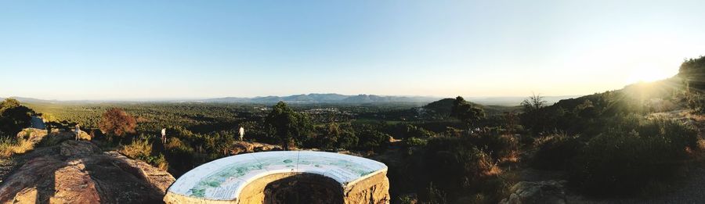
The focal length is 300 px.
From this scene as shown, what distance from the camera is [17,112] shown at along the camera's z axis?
23.7 m

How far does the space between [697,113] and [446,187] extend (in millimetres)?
9530

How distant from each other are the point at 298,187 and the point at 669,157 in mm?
8706

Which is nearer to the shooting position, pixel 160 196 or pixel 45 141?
pixel 160 196

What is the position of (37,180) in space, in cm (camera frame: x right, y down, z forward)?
(-745, 187, 717)

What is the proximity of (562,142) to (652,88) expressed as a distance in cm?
2110

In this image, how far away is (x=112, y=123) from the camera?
23.9 metres

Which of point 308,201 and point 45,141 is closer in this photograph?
point 308,201

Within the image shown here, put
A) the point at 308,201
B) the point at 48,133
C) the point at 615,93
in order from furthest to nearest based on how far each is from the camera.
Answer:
the point at 615,93 > the point at 48,133 > the point at 308,201

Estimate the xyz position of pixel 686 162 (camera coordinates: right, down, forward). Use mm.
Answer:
(7505, 1355, 6820)

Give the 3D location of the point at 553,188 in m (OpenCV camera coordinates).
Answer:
(5.03, 2.17, 7.59)

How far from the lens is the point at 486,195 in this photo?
29.2 feet

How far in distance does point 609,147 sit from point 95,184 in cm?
1281

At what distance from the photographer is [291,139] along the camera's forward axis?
77.6 feet

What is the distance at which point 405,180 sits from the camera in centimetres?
1464

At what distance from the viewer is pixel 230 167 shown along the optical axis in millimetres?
8352

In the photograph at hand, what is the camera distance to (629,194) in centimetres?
632

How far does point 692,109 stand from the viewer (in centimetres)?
1223

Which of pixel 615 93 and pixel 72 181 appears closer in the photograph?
pixel 72 181

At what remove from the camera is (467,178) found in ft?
34.6

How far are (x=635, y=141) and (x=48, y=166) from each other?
15.3 metres

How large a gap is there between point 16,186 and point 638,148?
562 inches

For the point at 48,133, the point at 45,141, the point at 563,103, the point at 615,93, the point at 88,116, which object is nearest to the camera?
the point at 45,141
